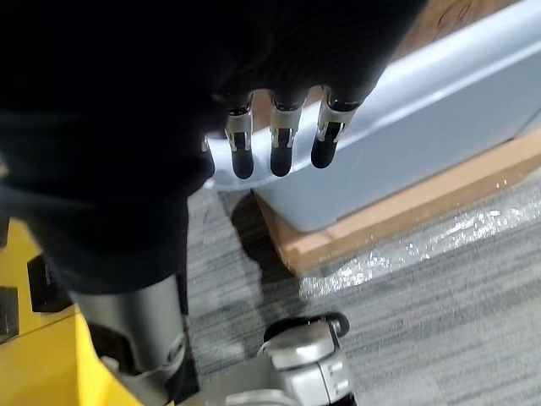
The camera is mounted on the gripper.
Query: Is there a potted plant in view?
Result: No, there is no potted plant in view.
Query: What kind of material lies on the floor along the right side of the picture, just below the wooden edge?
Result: It is a strip of clear, crinkled plastic.
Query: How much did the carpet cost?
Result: Can't tell from the photo.
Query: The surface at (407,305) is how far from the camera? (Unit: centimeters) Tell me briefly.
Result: Looks like 51.4 cm.
